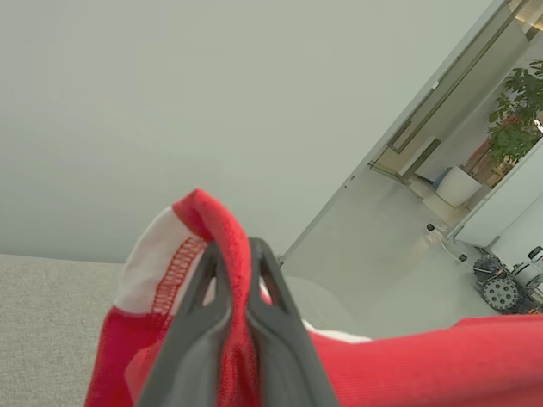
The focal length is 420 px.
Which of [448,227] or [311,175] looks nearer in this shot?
[311,175]

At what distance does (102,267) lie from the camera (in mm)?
450

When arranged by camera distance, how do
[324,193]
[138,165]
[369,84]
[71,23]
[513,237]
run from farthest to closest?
[513,237] > [324,193] > [369,84] > [138,165] > [71,23]

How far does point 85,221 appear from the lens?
68.0cm

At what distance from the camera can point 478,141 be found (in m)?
4.478

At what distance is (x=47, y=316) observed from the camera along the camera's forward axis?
336 millimetres

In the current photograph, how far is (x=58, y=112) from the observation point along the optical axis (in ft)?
1.810

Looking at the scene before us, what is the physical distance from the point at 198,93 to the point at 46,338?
1.423 ft

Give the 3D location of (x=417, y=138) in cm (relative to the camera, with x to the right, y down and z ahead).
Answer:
(131.5, -58.8, 403.6)

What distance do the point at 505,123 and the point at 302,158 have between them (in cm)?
419.0

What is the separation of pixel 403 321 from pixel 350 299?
296mm

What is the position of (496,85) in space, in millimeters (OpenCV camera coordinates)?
(2016, -1060, 4087)

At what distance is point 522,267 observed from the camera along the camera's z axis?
2.615 m

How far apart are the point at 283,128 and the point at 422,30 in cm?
29.3

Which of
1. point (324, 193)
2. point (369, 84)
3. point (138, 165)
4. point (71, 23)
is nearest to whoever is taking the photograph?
point (71, 23)

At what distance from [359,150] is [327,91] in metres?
0.177

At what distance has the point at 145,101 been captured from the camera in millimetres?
606

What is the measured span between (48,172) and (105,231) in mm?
156

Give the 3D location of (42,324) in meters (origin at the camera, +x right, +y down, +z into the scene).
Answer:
(-0.190, 0.101, 0.325)

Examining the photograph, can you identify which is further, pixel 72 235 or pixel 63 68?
pixel 72 235

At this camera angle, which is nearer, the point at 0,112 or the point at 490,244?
the point at 0,112

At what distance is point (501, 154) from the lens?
4.332m

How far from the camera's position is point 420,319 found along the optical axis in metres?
2.032
